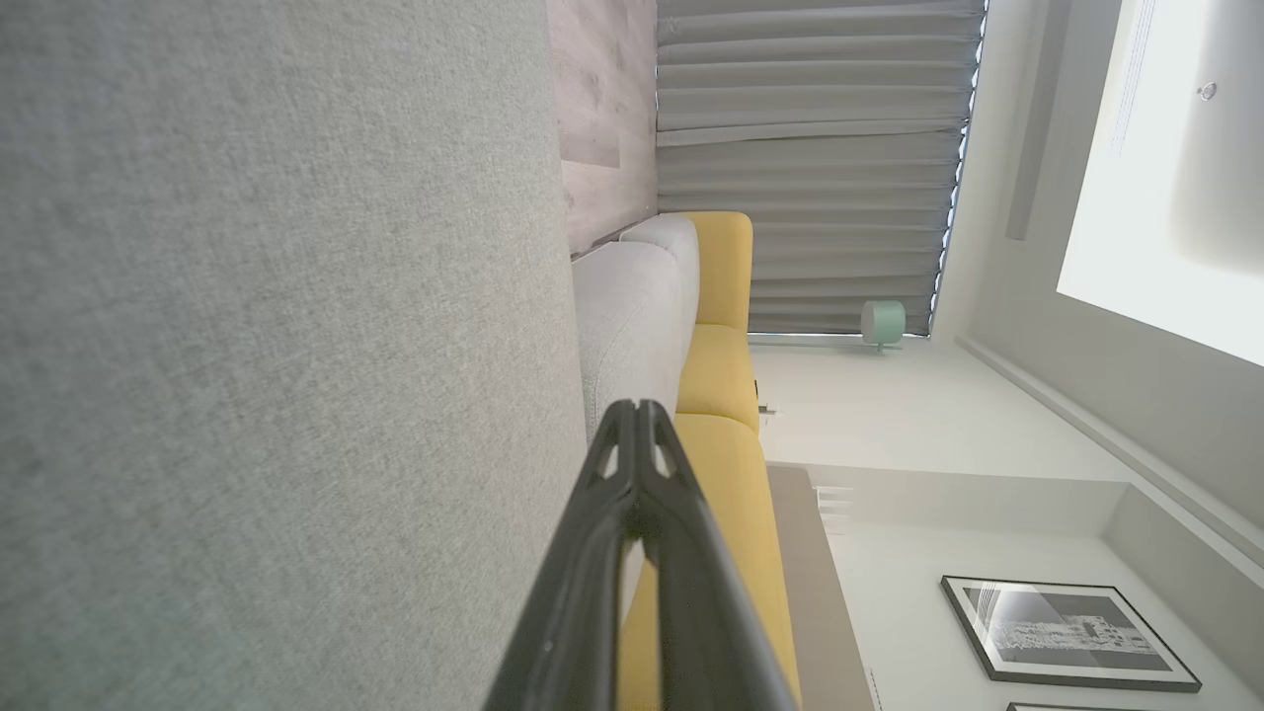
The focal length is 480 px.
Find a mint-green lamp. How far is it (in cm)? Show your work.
Position in the image: (882, 322)
Opposite edges: (882, 300), (882, 350)
Apparent size = 350 − 300 = 50 px
True size ≈ 32.4 cm
Depth = focal length × true size ÷ apparent size = 480 × 32.4 ÷ 50 = 311.0 cm
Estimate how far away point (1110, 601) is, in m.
1.578
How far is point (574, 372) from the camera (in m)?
0.374
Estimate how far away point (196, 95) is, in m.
0.094
